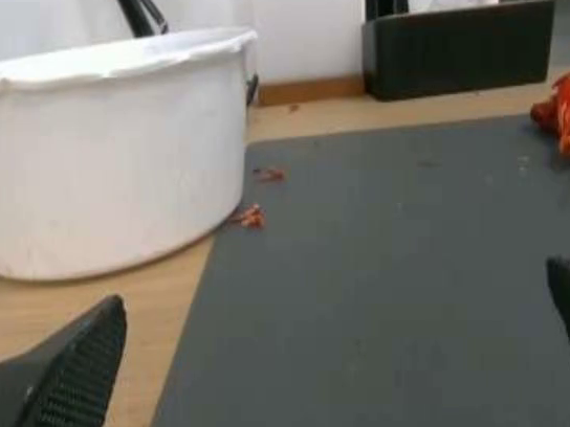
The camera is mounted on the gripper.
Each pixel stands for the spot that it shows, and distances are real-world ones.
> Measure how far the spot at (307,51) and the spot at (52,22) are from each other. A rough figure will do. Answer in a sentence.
It comes to 37 cm.
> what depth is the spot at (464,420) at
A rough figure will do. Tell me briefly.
Depth: 17 cm.
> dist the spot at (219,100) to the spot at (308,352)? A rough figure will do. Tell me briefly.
Roughly 15 cm in a straight line.
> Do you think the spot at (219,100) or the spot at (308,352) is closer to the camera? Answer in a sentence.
It looks like the spot at (308,352) is nearer.
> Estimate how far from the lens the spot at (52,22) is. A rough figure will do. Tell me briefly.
Looks like 75 cm.
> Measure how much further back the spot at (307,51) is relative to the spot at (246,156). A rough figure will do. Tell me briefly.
Something like 23 cm.
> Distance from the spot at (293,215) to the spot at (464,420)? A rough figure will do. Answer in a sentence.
They're about 19 cm apart.
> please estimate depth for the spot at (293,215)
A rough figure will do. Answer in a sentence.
It's roughly 35 cm from the lens.
